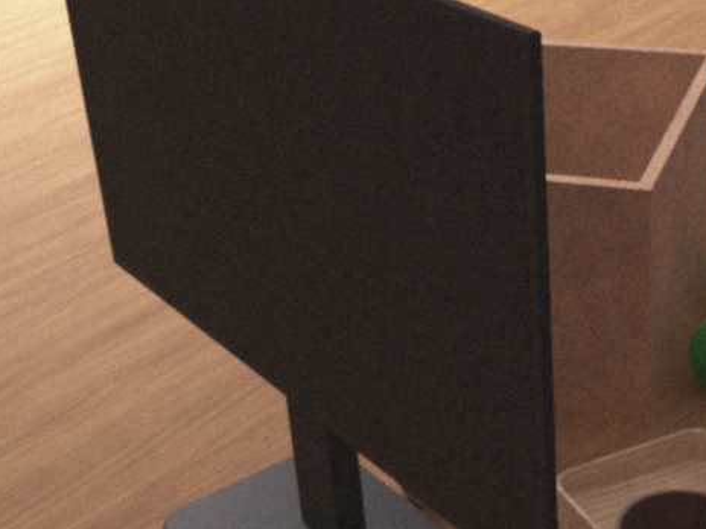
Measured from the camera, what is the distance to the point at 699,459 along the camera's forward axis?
4.217 ft

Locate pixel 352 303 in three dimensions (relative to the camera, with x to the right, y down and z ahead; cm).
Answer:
(0.0, 2.5, 103.0)

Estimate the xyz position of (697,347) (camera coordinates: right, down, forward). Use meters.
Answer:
(0.294, 0.071, 1.350)

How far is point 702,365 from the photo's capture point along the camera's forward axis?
1.35 meters

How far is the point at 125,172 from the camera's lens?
50.64 inches

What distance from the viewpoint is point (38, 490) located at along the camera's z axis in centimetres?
133.9

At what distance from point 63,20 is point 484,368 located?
1610 mm

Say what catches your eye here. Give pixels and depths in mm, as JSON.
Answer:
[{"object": "monitor", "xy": [330, 251], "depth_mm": 1031}]

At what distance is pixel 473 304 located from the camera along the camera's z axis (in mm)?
904

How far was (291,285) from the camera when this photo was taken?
3.602 feet

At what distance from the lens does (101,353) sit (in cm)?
152.7

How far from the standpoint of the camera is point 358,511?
1205 millimetres
